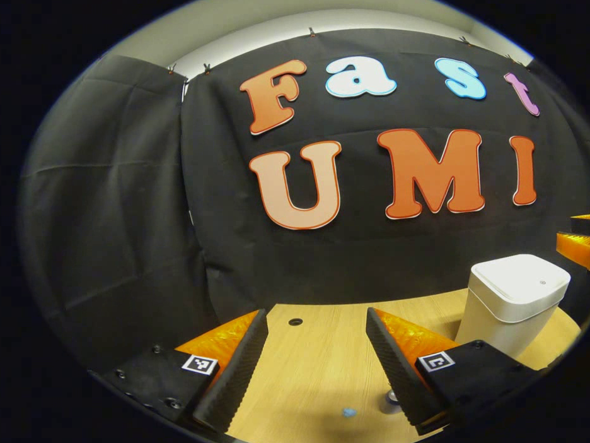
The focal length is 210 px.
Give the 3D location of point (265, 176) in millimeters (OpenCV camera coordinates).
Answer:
(-97, -166, 637)

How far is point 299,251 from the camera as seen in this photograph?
64.7 centimetres

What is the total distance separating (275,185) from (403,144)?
0.413m

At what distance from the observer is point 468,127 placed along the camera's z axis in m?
0.394

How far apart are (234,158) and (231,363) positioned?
726mm

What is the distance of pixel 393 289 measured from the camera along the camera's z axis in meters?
0.578

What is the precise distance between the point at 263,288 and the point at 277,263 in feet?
0.458

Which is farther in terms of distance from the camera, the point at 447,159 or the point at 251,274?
the point at 251,274

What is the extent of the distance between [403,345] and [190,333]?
2.311ft

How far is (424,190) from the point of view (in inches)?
18.89

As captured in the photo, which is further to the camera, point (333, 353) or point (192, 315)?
point (192, 315)

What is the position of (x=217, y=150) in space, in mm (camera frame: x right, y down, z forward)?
(-290, -296, 668)

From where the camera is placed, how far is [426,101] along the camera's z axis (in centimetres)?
42.9

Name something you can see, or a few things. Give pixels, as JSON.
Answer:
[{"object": "bin", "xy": [512, 303]}, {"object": "small silver pop can", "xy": [389, 402]}, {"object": "tiny blue scrap", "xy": [348, 413]}]

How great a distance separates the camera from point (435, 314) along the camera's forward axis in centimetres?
44.2

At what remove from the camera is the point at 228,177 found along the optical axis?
0.683m

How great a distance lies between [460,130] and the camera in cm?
40.5
